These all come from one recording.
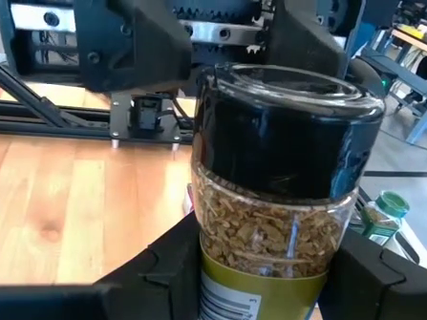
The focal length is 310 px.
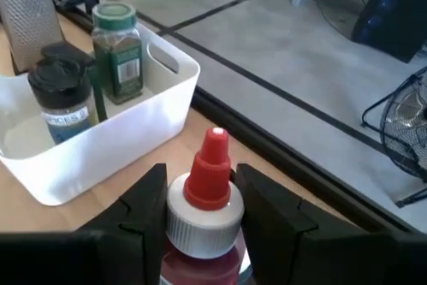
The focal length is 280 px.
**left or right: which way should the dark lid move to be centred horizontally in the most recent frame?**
right

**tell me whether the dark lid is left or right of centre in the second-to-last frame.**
right

